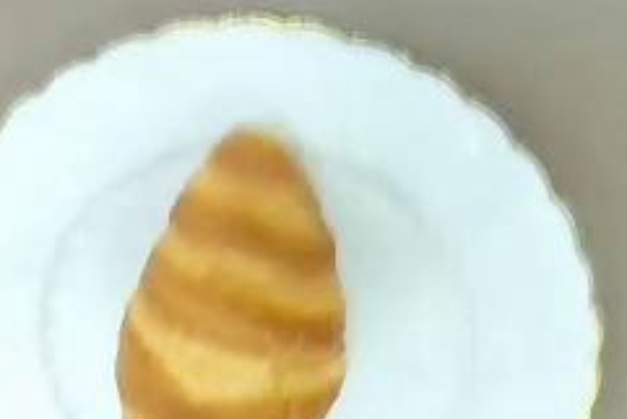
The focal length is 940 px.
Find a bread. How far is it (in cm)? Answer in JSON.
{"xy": [230, 347], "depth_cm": 26.2}
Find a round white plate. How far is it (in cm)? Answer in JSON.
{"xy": [461, 264], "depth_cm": 28.2}
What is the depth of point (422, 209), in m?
0.279
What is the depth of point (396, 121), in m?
0.269
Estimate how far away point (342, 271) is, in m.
0.292
